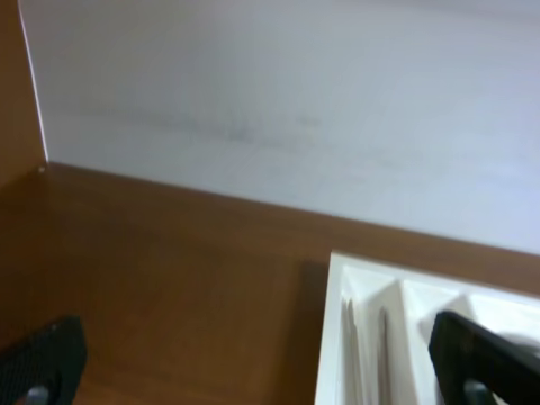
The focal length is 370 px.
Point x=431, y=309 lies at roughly 0.487m from the camera.
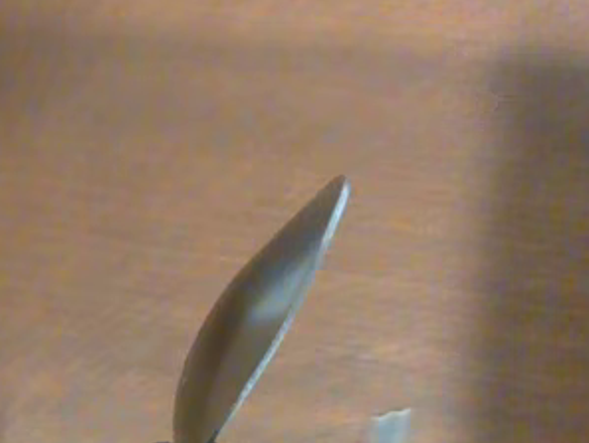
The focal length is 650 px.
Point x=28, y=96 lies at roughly 0.225m from the camera.
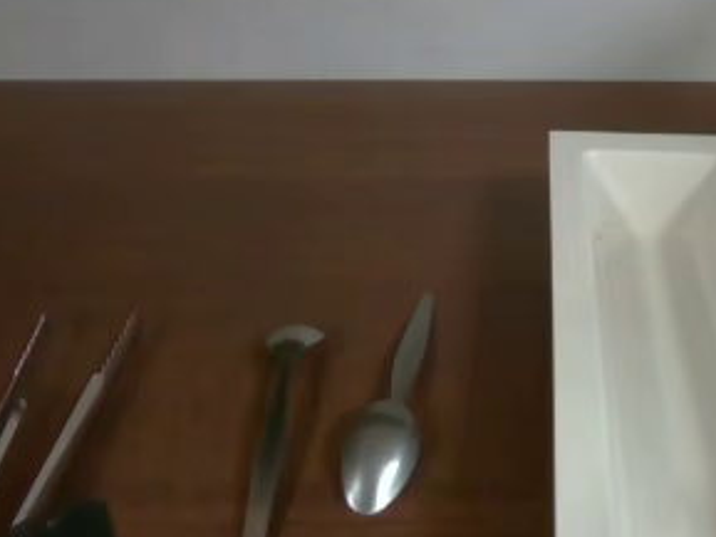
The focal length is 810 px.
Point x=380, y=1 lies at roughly 0.591m from the camera.
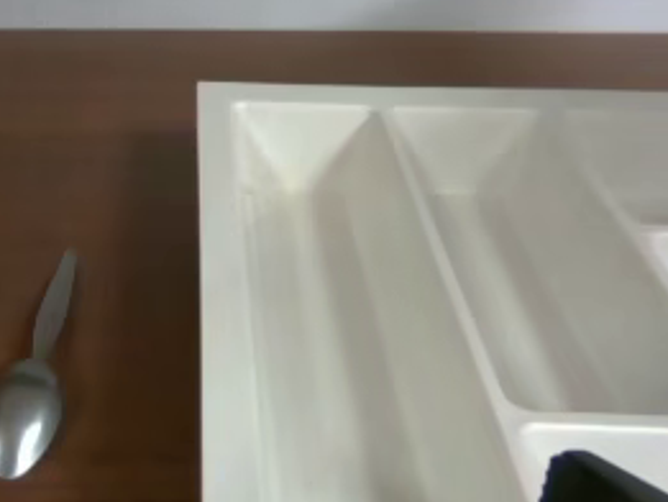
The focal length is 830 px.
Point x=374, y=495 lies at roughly 0.306m from the camera.
